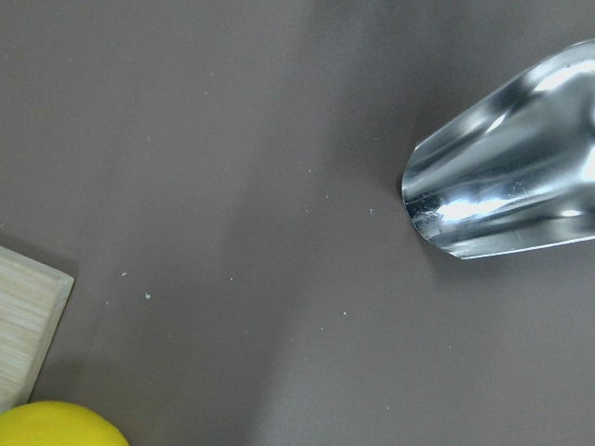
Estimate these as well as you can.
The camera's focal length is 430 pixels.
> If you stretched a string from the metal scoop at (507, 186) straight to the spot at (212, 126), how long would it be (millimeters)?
~175 millimeters
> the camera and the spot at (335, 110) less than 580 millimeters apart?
Yep
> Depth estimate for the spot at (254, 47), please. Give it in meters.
~0.262 meters
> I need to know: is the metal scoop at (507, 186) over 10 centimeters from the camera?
Yep
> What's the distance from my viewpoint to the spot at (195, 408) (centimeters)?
~26.1 centimeters
